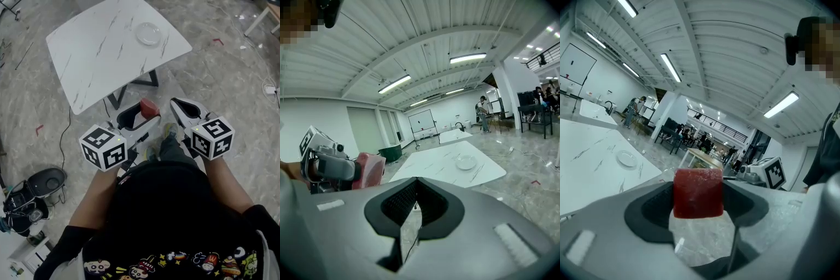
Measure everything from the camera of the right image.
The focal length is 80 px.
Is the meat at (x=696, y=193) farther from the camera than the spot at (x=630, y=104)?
no
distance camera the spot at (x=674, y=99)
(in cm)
377.5
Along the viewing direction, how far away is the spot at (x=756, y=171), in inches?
7.1
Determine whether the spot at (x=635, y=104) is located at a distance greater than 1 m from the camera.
yes
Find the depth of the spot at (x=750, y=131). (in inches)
210.8
